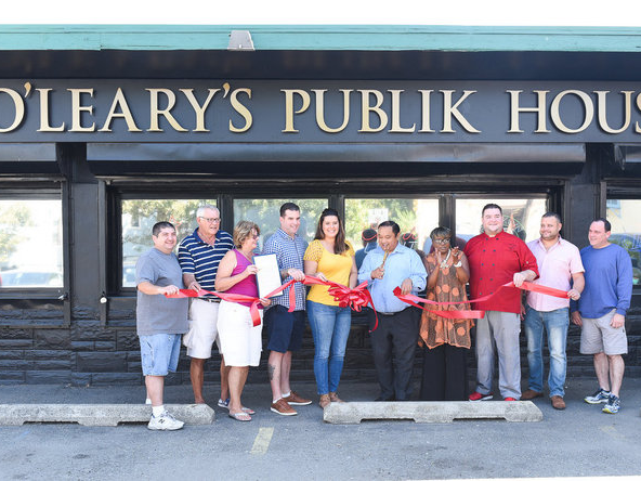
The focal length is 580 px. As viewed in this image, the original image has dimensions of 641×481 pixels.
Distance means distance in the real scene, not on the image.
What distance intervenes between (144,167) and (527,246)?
4.34 m

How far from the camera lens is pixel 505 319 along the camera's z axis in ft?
18.9

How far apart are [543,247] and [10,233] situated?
20.3ft

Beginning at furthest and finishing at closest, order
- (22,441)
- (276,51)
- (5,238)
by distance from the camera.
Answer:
(5,238), (276,51), (22,441)

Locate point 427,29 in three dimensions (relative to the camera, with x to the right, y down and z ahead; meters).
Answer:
(1.09, -2.15, 5.87)

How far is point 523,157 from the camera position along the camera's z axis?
669 centimetres

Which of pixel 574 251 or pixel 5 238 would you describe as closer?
pixel 574 251

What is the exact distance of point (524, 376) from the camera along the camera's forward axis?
699 cm

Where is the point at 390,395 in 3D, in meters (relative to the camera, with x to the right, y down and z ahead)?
(0.72, 1.61, 5.97)

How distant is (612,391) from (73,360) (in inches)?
234

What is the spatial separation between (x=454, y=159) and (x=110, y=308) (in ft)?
14.4

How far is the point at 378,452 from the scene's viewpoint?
4.61 meters

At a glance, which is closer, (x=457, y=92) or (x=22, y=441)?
(x=22, y=441)

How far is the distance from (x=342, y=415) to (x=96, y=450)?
2097mm

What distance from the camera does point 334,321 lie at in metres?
5.77

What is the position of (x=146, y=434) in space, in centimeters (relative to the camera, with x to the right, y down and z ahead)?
(-152, 170, 511)

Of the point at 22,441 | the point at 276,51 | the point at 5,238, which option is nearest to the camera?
the point at 22,441

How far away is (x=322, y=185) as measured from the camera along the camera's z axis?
23.2ft

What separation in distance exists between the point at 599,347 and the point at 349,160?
331 cm

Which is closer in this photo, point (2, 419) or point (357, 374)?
point (2, 419)

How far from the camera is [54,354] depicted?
22.8 feet

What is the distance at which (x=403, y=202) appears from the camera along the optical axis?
7.17 m

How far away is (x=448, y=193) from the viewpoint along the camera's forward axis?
7.13 m
